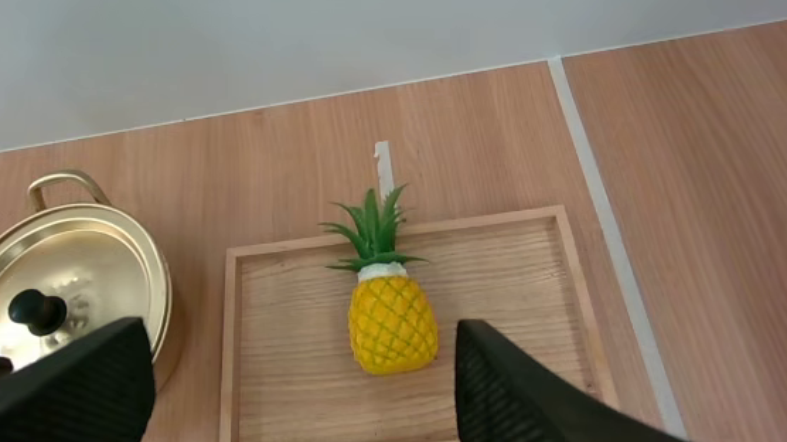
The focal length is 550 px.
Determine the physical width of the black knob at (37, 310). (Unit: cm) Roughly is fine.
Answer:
about 3 cm
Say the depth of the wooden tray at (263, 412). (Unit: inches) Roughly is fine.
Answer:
about 15 in
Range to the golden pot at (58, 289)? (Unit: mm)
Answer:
about 379 mm
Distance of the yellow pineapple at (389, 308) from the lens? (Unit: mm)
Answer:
about 347 mm
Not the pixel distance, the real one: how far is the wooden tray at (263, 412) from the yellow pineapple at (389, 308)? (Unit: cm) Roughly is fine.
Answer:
about 13 cm
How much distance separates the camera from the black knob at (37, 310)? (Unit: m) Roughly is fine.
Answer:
about 0.35 m
